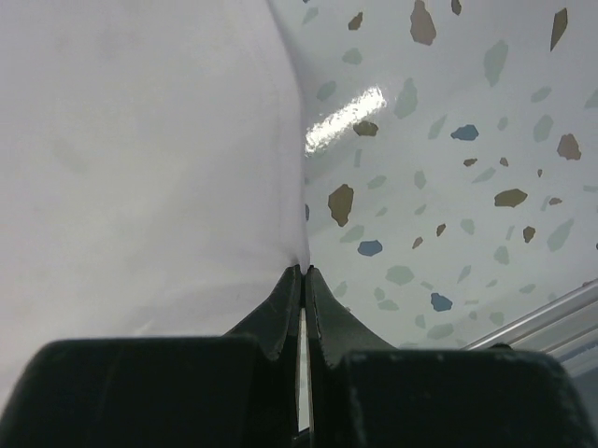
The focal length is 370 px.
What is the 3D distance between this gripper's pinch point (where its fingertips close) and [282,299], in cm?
4.5

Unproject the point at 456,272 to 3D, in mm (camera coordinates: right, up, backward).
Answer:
(103, -29, -252)

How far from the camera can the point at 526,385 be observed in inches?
1.22

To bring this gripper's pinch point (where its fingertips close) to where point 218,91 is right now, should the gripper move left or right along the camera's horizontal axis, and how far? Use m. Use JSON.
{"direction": "left", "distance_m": 0.043}

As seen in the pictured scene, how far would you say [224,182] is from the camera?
0.204 meters

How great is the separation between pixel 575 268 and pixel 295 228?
207 mm

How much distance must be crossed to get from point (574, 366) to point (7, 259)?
1.378ft

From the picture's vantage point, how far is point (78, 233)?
20.8 cm

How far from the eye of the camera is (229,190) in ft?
0.678

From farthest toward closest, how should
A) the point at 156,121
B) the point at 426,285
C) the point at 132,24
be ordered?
the point at 426,285 > the point at 156,121 > the point at 132,24

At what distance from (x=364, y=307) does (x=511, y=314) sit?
117mm

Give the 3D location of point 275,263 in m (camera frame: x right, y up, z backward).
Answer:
(-0.020, -0.021, -0.232)

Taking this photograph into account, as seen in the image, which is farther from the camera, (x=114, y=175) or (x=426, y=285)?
(x=426, y=285)

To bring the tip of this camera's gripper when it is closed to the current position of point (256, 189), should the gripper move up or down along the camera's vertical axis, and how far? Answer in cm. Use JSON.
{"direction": "up", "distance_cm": 4.0}

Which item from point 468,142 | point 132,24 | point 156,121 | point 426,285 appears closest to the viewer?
point 132,24

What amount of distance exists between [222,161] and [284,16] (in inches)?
3.05

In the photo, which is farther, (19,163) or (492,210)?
(492,210)

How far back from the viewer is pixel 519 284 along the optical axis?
0.263m

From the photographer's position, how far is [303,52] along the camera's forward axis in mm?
179

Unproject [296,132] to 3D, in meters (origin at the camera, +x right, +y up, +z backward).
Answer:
(-0.005, 0.052, -0.196)

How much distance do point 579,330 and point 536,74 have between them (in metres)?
0.209

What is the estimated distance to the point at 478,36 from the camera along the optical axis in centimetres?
18.4

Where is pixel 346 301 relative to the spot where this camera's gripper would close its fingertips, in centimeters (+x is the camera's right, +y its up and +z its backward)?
(2.9, -3.2, -10.3)

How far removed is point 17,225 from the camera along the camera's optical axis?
202 millimetres

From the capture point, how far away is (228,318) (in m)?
0.249

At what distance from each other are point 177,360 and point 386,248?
21.3 centimetres
